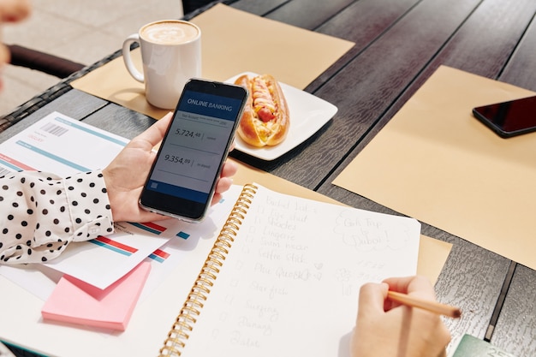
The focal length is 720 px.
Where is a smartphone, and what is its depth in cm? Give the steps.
Position in the image: (194, 151)
Opposite edges: (167, 214), (222, 84)
Apparent size = sqrt((222 - 167)**2 + (214 - 84)**2) = 141 px
True size ~ 15.3 cm
Distance from the camera = focal length * true size / apparent size = 720 * 15.3 / 141 = 78.1 cm
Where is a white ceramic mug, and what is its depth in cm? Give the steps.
Position in the image: (165, 59)
Opposite edges: (156, 106), (174, 20)
Apparent size = sqrt((174 - 156)**2 + (106 - 20)**2) = 88 px
True size ~ 11.2 cm
Distance from the camera = focal length * true size / apparent size = 720 * 11.2 / 88 = 91.6 cm
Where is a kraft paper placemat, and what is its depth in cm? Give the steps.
Position in the image: (228, 56)
Opposite edges: (71, 84), (351, 43)
Apparent size = sqrt((351 - 71)**2 + (84 - 43)**2) = 283 px
True size ~ 42.0 cm
Distance from the camera = focal length * true size / apparent size = 720 * 42.0 / 283 = 106.9 cm
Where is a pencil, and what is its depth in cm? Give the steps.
Position in the image: (425, 304)
Opposite edges: (387, 294), (461, 314)
Apparent size = sqrt((461 - 387)**2 + (314 - 294)**2) = 77 px
True size ~ 6.7 cm
Distance from the camera = focal length * true size / apparent size = 720 * 6.7 / 77 = 62.6 cm
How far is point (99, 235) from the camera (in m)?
0.74
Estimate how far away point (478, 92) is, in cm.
99.6
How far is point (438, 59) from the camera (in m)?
1.07
